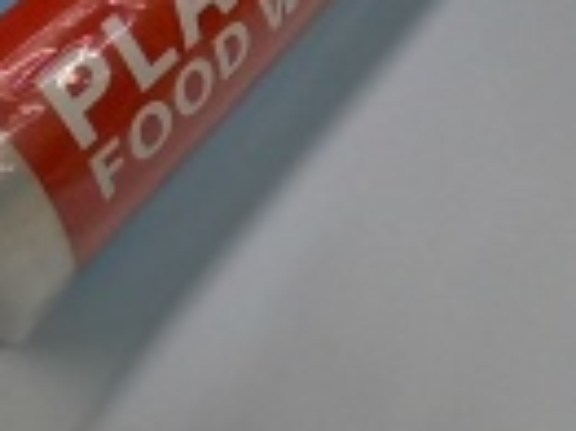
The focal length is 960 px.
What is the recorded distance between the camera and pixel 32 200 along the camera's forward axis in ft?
0.433

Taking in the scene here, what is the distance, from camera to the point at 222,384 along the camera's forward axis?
0.531 ft

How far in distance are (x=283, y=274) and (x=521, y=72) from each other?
0.065 metres

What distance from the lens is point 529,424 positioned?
16.2 cm

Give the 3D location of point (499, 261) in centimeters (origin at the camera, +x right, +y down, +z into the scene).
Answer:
(3.5, 0.8, 17.7)

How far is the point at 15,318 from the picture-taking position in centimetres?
14.3

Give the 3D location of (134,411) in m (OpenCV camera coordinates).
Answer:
(-0.026, 0.033, 0.158)

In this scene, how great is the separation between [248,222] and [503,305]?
1.78 inches

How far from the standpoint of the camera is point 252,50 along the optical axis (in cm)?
16.3

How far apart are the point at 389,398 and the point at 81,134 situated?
0.067 m

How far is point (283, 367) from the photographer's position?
0.540 ft

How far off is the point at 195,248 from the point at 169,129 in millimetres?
32

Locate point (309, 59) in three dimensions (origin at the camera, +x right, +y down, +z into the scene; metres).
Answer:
(0.004, -0.032, 0.201)

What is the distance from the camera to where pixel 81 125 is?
0.446 feet

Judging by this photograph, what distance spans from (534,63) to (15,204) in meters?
0.114

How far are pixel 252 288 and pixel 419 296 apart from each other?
0.093 feet

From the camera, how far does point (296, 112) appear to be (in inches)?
7.60

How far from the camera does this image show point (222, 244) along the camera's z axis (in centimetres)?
17.6
